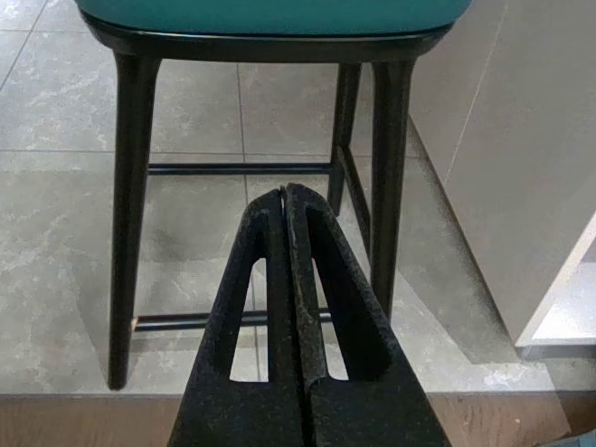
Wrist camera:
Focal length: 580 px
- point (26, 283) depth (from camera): 98.1 centimetres
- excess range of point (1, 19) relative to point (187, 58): 116.3 centimetres
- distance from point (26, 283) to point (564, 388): 90.2 centimetres
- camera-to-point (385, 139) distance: 68.1 centimetres
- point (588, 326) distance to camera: 90.0 centimetres
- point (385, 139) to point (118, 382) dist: 51.7 centimetres
